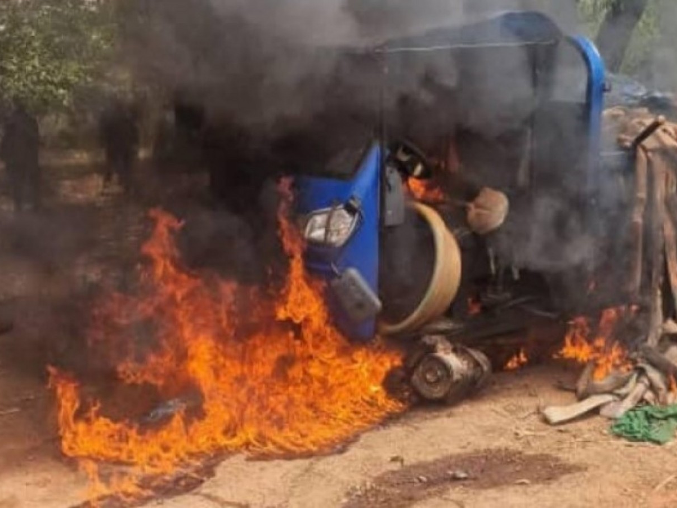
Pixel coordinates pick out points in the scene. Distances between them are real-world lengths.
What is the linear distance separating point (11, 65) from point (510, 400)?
634 cm

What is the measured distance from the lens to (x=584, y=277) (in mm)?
6931

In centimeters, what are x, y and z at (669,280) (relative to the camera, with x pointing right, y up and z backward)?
(207, -17, -698)

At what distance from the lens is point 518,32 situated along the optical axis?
6601 millimetres

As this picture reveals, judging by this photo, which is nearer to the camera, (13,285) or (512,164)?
(512,164)

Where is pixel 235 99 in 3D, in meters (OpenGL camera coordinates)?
(-0.62, 0.93, -6.67)

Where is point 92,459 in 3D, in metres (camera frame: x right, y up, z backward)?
(-1.22, -1.02, -5.51)

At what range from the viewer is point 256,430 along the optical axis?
5819 millimetres

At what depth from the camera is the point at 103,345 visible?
689 cm

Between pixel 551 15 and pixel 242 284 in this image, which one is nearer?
pixel 242 284

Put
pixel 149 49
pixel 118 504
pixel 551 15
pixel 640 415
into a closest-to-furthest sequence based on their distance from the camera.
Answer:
pixel 118 504, pixel 640 415, pixel 149 49, pixel 551 15

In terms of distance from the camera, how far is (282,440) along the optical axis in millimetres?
5773

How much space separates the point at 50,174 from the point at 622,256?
778 centimetres

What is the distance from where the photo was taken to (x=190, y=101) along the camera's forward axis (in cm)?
692

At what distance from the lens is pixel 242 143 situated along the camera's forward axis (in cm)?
671

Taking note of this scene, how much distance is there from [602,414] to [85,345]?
3.19 m

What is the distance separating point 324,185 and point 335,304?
2.17 feet

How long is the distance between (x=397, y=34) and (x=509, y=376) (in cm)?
221

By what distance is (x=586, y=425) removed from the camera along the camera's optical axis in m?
6.10

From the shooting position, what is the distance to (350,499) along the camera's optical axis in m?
5.14

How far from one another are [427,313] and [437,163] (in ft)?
3.22

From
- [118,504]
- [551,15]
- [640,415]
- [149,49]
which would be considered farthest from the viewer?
[551,15]

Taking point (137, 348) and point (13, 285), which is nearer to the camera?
point (137, 348)
